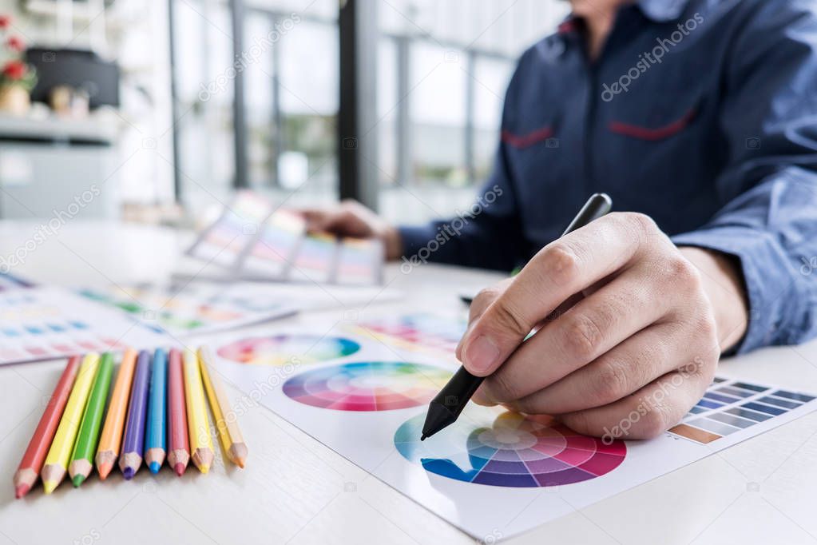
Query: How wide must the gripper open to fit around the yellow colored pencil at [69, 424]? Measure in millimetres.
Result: about 7 mm
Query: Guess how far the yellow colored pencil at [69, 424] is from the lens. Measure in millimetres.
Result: about 329 mm
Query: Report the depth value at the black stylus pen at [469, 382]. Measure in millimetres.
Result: about 341 mm
